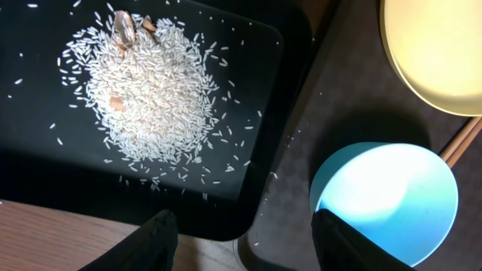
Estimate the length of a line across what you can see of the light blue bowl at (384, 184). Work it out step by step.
Actual size ≈ 11.6 cm
Edges: (329, 157), (451, 226)
Size in pixels = √((451 - 329)² + (226 - 157)²) = 140 px
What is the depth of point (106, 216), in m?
0.186
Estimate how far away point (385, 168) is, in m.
0.234
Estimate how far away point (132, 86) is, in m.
0.196
